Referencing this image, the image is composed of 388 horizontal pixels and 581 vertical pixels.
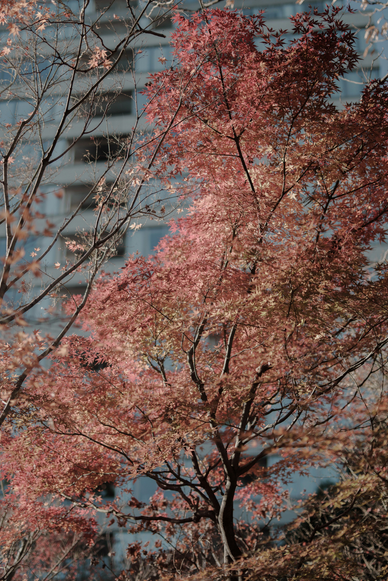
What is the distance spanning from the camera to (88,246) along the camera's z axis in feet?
28.6

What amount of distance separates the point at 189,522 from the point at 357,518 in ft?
8.42

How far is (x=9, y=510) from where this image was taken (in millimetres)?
10795

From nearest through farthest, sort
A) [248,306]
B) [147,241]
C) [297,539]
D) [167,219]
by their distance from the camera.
[248,306]
[167,219]
[297,539]
[147,241]

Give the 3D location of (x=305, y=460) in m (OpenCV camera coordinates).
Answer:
(1.47, 2.23, 6.27)

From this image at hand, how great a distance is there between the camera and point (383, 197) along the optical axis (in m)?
6.50

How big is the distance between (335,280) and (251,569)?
11.0 ft

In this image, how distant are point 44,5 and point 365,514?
25.2 feet

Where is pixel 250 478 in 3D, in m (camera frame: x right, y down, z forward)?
(1.84, 6.10, 15.54)

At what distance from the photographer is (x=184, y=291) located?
590 cm

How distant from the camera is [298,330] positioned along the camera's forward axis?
5.79 metres

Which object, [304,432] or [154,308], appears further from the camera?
[154,308]

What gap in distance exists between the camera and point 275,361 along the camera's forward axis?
216 inches

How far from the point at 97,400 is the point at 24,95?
530 centimetres

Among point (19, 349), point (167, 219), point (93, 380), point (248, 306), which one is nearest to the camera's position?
point (19, 349)

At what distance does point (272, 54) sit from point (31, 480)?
6.74 meters

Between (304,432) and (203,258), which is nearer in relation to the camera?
(304,432)

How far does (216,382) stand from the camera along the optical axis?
18.5 feet

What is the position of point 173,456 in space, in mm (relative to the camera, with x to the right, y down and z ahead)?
(-264, 2168, 6245)

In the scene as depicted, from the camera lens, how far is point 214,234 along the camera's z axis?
19.7 feet

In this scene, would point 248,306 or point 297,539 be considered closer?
point 248,306

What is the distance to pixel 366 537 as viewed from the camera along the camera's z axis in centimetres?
1020

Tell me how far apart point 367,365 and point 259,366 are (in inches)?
279
